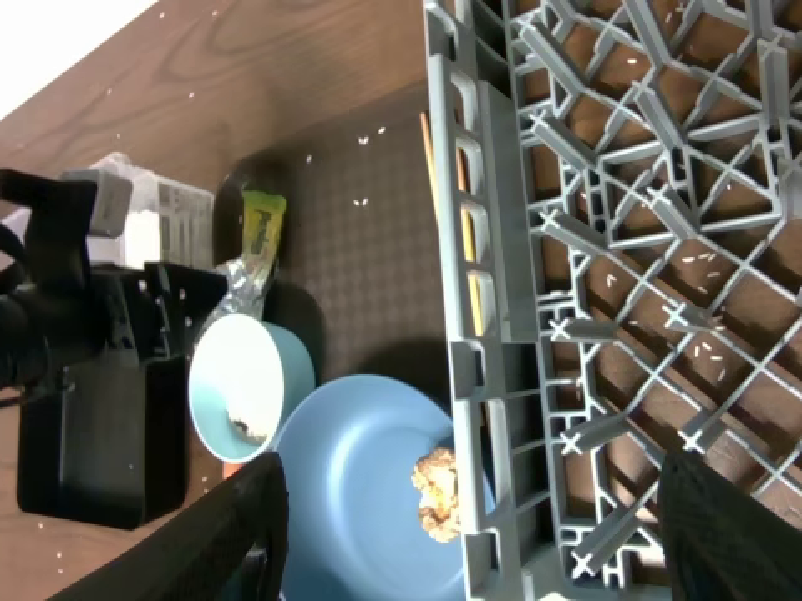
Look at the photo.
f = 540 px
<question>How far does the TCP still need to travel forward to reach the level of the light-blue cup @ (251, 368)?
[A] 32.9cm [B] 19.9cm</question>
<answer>[A] 32.9cm</answer>
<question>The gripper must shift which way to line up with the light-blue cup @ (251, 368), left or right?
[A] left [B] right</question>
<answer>[A] left</answer>
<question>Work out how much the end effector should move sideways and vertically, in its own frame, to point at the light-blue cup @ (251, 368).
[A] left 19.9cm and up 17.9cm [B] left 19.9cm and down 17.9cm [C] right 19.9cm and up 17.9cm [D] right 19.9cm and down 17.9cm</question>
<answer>[B] left 19.9cm and down 17.9cm</answer>
